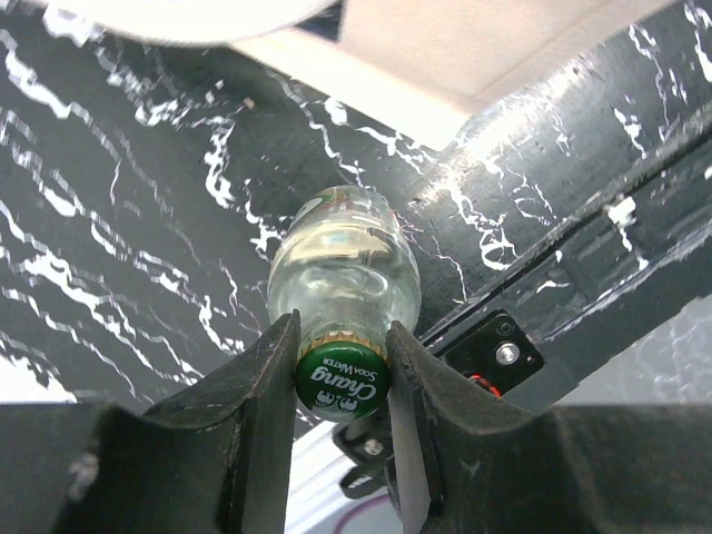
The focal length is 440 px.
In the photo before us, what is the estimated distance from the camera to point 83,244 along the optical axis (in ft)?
1.142

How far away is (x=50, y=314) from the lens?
36.7 centimetres

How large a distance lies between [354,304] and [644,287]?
1.110 feet

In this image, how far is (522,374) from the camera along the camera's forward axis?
394mm

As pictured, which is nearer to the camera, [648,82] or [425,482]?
[425,482]

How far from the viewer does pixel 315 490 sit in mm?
433

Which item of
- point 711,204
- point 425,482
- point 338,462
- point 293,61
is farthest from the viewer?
point 338,462

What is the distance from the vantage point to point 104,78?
309mm

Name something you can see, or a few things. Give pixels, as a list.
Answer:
- clear glass soda bottle (342, 267)

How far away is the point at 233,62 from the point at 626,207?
0.324 m

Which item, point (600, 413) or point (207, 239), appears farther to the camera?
point (207, 239)

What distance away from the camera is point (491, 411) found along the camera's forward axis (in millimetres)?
72

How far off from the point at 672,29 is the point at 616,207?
0.128m

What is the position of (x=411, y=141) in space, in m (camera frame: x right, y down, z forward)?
(0.047, -0.096, 0.327)

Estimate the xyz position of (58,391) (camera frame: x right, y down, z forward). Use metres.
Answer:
(-0.263, 0.110, 0.392)

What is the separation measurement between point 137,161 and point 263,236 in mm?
109

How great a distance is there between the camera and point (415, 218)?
13.63 inches

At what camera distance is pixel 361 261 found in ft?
0.507
